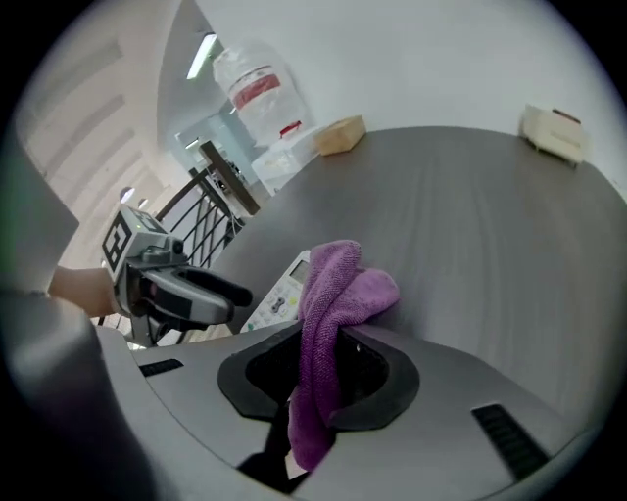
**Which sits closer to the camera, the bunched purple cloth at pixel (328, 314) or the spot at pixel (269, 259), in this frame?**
The bunched purple cloth at pixel (328, 314).

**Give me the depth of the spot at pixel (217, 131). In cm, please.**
276.2 cm.

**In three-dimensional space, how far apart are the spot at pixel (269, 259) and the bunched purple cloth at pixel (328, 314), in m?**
0.174 m.

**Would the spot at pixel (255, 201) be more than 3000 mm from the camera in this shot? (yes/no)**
No.

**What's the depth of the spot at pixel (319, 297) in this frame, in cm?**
9.9 cm.

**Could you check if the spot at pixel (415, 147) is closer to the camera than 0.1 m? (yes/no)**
No.

